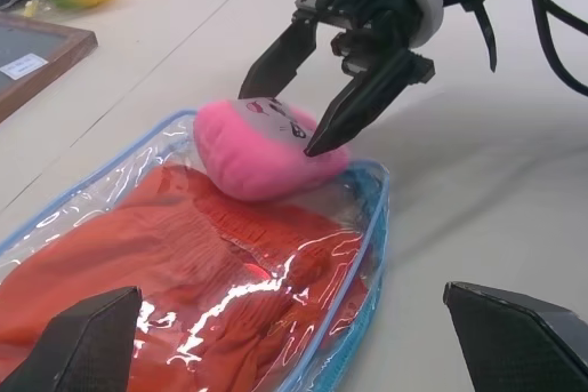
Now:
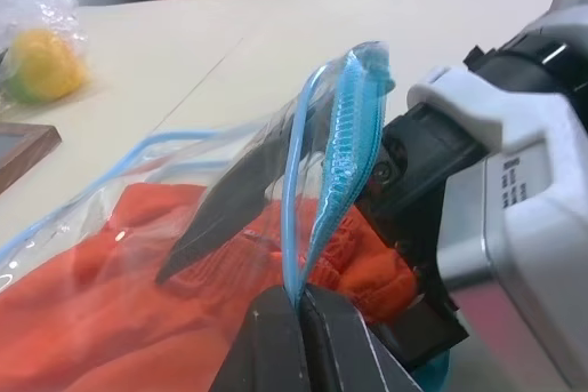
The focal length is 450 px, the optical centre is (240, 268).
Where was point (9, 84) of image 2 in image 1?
out of view
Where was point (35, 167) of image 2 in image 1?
[78, 65]
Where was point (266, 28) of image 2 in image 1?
out of view
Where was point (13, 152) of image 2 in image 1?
[59, 50]
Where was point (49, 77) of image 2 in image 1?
out of view
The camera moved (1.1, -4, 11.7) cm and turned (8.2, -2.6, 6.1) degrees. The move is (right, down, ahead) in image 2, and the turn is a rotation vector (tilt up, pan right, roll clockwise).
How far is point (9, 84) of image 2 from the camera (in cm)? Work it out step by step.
Same point in image 1: out of view, so can't triangulate
Estimated depth ≈ 49.5 cm
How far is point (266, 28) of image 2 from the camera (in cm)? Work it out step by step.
Same point in image 1: out of view, so can't triangulate
Estimated depth ≈ 53.1 cm
